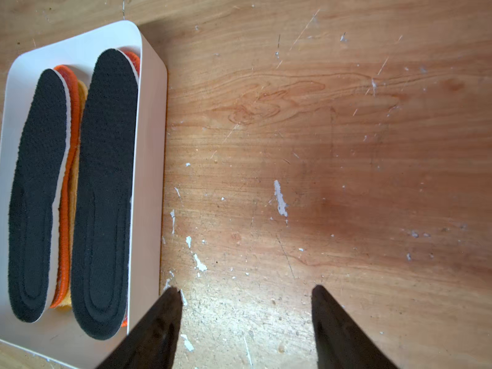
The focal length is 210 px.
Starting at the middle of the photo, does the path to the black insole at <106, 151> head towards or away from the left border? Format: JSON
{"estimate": "towards"}
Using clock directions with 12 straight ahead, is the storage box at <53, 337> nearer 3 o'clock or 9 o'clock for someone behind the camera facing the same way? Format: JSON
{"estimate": "9 o'clock"}
